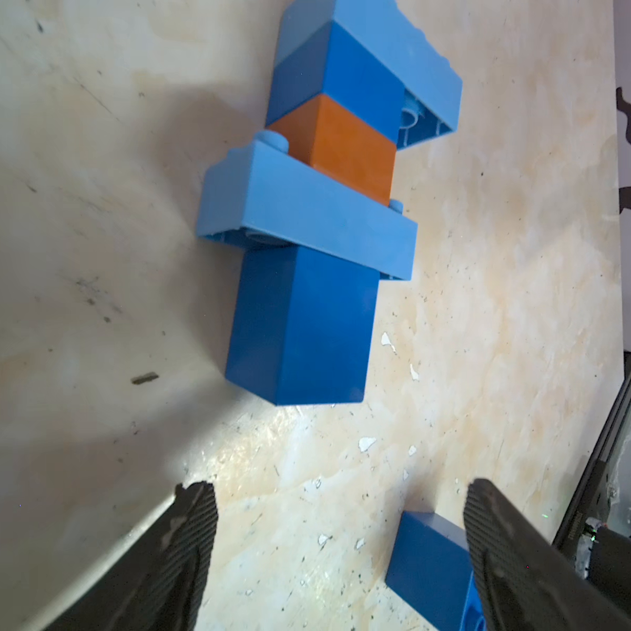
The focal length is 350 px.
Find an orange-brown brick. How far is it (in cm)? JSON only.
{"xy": [334, 141], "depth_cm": 9.6}
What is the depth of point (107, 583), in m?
0.062
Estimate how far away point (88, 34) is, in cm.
8.4
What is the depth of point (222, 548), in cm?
11.3
